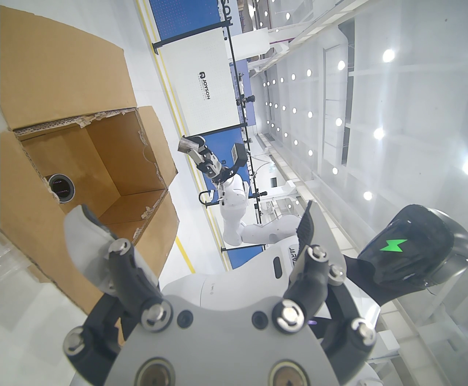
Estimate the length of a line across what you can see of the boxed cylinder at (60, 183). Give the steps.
True size ≈ 5.1 cm
Edges: (56, 173), (69, 201)
Apparent size = √((69 − 56)² + (201 − 173)²) = 31 px
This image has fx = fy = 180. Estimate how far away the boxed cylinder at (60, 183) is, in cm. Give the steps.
Depth = focal length × true size ÷ apparent size = 180 × 5.1 ÷ 31 = 29.6 cm
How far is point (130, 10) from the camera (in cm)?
191.6
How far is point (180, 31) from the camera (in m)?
2.317
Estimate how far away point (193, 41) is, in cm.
237.7
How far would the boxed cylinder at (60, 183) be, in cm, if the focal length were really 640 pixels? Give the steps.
Depth = focal length × true size ÷ apparent size = 640 × 5.1 ÷ 31 = 105.3 cm
